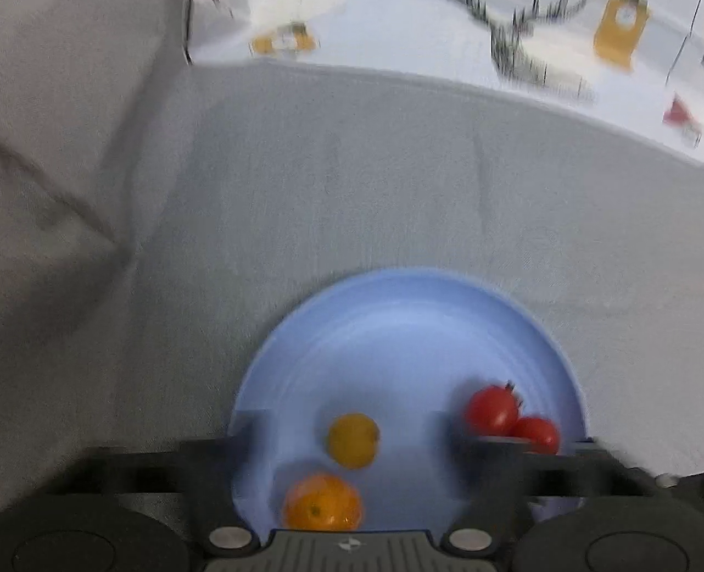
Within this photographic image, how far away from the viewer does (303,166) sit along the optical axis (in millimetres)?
277

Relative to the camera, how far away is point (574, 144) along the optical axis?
315mm

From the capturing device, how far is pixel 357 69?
1.068ft

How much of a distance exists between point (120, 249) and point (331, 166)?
0.494 ft

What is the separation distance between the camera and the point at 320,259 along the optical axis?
0.247 m

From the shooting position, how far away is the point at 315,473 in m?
0.188

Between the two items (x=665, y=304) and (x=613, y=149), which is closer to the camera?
(x=665, y=304)

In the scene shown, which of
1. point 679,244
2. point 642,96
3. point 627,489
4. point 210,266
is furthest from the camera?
point 642,96

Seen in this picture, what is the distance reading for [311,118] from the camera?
0.296 metres

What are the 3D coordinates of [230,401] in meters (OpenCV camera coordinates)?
(-0.065, 0.061, 0.206)

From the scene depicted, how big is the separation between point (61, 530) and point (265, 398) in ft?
0.488

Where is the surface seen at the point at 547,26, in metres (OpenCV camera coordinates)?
(0.223, -0.307, 0.365)

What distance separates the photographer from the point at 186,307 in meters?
0.228

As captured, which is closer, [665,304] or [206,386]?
[206,386]

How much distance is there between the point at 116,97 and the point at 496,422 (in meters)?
0.269

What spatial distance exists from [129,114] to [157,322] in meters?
0.127

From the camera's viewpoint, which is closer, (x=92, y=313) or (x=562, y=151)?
(x=92, y=313)

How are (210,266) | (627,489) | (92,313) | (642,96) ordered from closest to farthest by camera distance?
1. (627,489)
2. (92,313)
3. (210,266)
4. (642,96)

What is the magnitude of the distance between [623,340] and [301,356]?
22.2cm

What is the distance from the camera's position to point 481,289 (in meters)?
0.219

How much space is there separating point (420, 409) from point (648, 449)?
0.174 meters

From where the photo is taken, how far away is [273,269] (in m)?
0.242

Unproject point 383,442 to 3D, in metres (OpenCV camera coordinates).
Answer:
(0.016, 0.080, 0.199)
